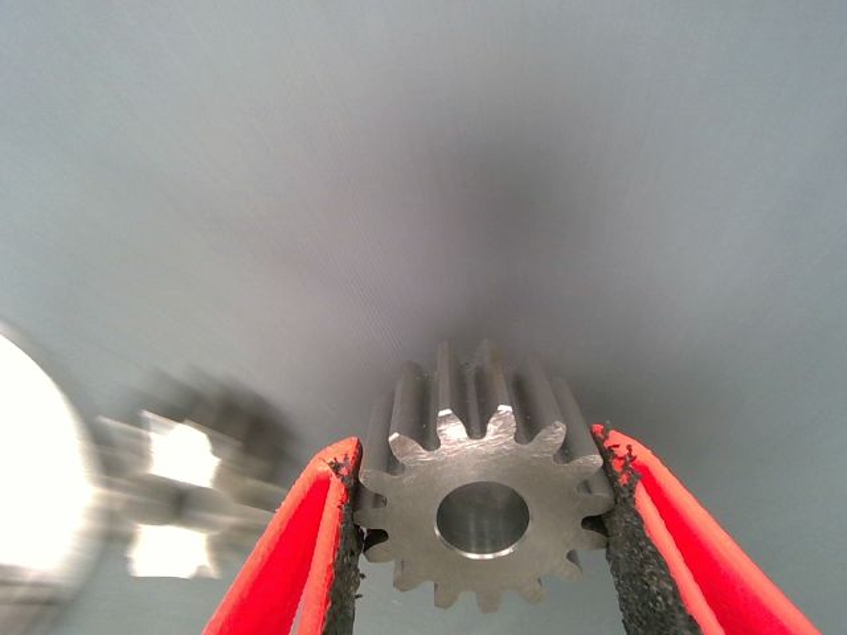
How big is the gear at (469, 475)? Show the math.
Actual size ≈ 3.9 cm
Edges: (363, 464), (611, 491)
Size in the image = √((611 - 363)² + (491 - 464)²) = 249 px
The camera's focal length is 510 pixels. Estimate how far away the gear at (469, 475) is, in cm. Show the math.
Distance from the camera = focal length × actual size / size in the image = 510 × 3.9 / 249 = 8.0 cm
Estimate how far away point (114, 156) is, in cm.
13.2
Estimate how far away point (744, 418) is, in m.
0.176
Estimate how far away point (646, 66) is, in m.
0.139
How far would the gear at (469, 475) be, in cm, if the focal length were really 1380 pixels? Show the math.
Distance from the camera = focal length × actual size / size in the image = 1380 × 3.9 / 249 = 21.6 cm
